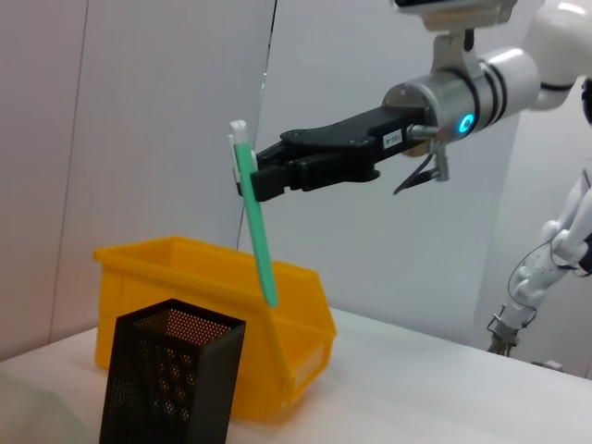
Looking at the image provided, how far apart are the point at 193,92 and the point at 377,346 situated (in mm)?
426

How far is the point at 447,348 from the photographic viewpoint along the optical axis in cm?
81.1

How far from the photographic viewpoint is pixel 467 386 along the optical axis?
0.682 meters

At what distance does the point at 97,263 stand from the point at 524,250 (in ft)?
7.538

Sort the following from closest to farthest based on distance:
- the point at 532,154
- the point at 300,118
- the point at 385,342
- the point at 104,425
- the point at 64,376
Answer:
the point at 104,425 → the point at 64,376 → the point at 385,342 → the point at 300,118 → the point at 532,154

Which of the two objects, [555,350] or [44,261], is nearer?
[44,261]

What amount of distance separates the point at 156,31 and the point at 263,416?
1.479 feet

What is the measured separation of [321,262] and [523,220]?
1907mm

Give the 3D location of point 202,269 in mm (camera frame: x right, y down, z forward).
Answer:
(-100, 52, 642)

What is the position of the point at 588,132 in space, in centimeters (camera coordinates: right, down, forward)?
(128.1, -39.2, 243.7)

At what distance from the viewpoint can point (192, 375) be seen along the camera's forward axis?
0.383 metres

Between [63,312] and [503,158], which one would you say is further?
[503,158]

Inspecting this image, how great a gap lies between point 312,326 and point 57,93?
347mm

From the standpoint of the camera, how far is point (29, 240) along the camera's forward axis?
556 millimetres

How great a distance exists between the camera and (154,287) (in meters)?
0.520

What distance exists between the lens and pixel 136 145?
2.213 feet

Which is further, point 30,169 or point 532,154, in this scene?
point 532,154

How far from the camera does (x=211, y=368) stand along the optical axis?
0.398 metres

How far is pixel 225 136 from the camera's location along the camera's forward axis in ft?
2.825

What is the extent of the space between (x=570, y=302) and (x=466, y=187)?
1990 mm

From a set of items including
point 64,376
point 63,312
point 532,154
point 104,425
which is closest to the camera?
point 104,425

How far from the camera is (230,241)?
0.953 metres

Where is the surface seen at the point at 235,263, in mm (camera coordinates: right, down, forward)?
(-60, 43, 626)
